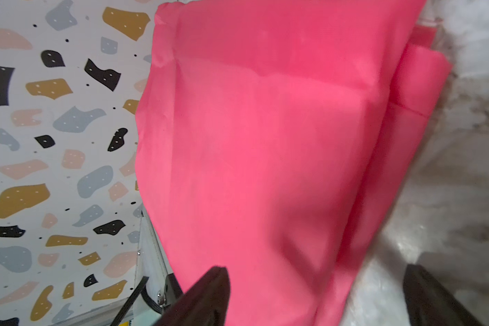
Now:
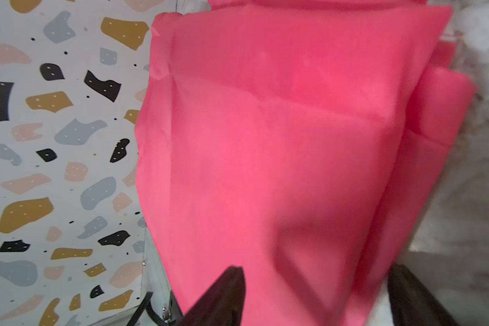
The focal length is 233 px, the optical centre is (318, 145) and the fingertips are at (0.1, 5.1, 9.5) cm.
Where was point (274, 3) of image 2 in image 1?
out of view
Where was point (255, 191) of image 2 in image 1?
[253, 161]
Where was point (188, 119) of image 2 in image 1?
[191, 100]
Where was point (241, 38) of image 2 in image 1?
[244, 21]
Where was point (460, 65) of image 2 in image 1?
[439, 47]
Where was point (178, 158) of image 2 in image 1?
[179, 138]
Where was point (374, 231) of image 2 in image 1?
[361, 197]
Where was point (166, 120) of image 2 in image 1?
[168, 103]
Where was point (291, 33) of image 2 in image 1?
[289, 14]
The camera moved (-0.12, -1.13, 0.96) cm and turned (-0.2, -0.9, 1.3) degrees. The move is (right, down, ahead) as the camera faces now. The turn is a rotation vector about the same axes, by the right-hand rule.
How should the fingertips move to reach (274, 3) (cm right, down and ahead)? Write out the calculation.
Same point in image 1: out of view, so can't triangulate
Depth: about 10.3 cm
Right of the camera: about -1.9 cm
Down from the camera: about -5.9 cm
Offset = (right, down, depth) - fingertips = (-1.9, -5.9, 10.3) - (0.1, 5.1, 9.5) = (-2.0, -11.0, 0.8) cm
Between the fingers? no
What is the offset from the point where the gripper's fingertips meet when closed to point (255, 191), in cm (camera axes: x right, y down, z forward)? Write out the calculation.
Same point in image 1: (253, 161)
Lens distortion: small
With the camera's turn undone = (253, 161) rotated by (0.2, 0.9, -1.3) degrees = (257, 162)
Parallax in y = 162 - 191 = -29 px
Pixels from centre = 162 - 145 = 17 px
Depth = (focal length * move down - pixels from centre * move ahead) / parallax = (233 * (-1.13) - 17 * 0.96) / (-29) = (-263.29 - 16.32) / (-29) = -279.61 / (-29) = 9.6 cm
Right of the camera = (x - centre x) * depth / focal length = (255 - 318) * 9.6 / 233 = -2.6 cm
Down from the camera = (y - centre y) * depth / focal length = (191 - 145) * 9.6 / 233 = 1.9 cm
Offset = (right, down, depth) - fingertips = (-2.6, 1.9, 9.6) - (0.1, 5.1, 9.5) = (-2.7, -3.2, 0.1) cm
Between the fingers? no
